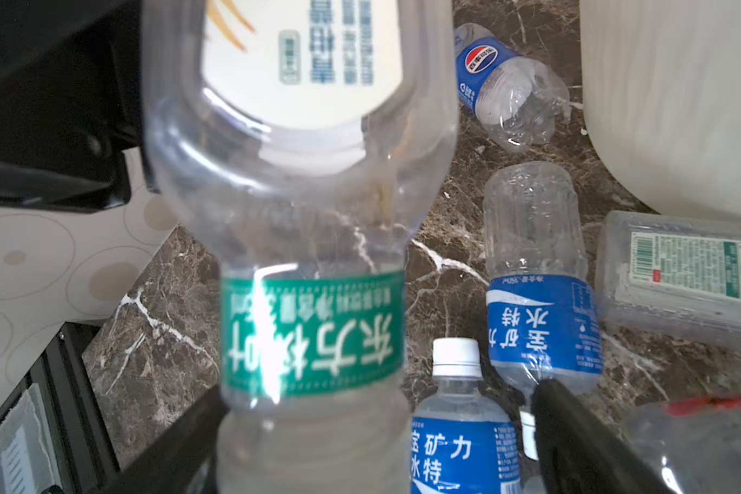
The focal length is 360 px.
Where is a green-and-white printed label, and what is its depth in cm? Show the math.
Location: (279, 360)
Edges: (222, 339), (403, 333)
Size in the image = √((403 − 222)² + (339 − 333)²) = 181 px
Real size ≈ 3.4 cm
Depth = focal length × real size / size in the image = 360 × 3.4 / 181 = 6.8 cm
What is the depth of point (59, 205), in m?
0.101
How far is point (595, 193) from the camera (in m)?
0.276
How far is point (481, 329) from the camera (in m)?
0.271
